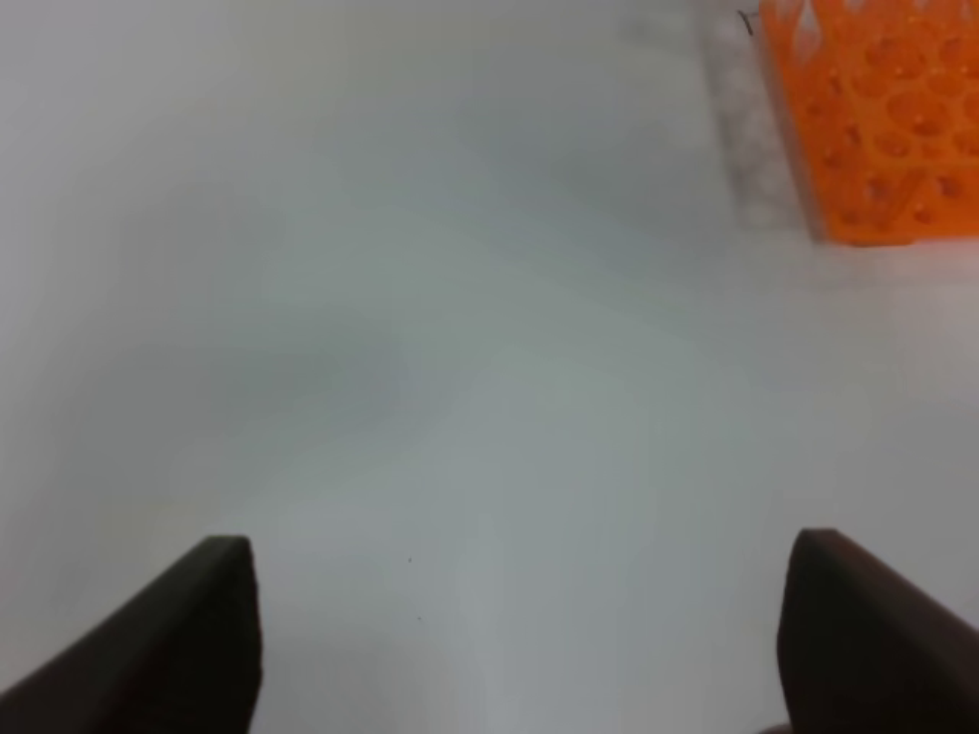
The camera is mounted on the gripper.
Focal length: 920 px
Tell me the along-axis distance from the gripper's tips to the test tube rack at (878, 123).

310 mm

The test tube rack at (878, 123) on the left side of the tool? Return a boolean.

false

